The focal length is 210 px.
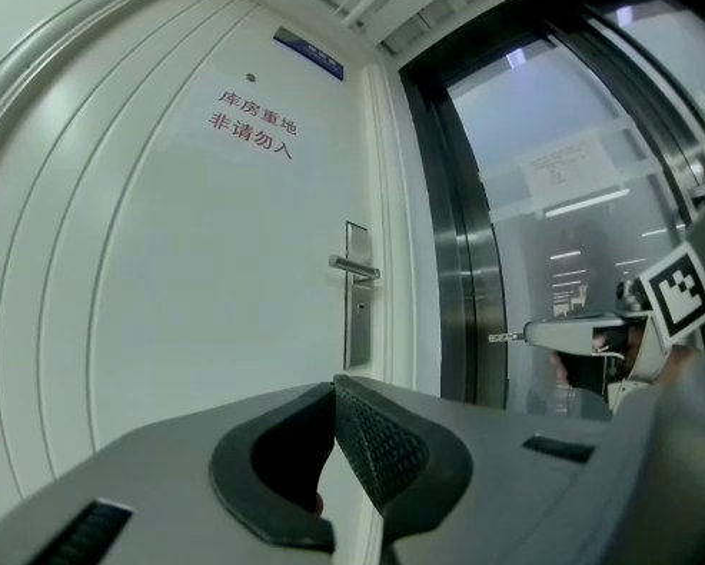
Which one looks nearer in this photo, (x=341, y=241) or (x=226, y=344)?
(x=226, y=344)

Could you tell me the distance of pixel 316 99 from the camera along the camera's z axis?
19.92 inches

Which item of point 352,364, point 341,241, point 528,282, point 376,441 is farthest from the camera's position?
point 528,282

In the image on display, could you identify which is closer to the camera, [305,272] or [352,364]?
[305,272]

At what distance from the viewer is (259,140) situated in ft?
1.21

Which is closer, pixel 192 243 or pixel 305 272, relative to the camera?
pixel 192 243

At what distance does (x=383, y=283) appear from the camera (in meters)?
0.52

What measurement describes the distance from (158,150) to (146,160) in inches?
1.07

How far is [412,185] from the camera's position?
71.5 cm

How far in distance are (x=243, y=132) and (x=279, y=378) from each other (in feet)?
1.57

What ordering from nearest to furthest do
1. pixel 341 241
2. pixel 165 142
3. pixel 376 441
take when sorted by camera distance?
pixel 376 441
pixel 165 142
pixel 341 241

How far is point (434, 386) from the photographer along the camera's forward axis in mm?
617

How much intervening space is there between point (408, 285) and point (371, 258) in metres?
0.12

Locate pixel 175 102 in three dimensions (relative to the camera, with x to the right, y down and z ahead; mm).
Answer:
(-323, -339, 248)

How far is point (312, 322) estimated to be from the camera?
1.312 feet

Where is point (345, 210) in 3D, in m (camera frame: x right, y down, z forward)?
(-0.016, -0.174, 0.507)

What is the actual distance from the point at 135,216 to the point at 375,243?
0.50 m

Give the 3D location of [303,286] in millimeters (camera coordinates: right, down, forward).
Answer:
(-91, 8, 398)

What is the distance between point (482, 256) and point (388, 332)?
20.18 inches

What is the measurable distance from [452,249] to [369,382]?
0.73m

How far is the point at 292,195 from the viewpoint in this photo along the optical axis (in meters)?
0.41

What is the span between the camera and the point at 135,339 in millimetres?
199

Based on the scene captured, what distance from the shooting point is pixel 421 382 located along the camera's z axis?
1.833ft
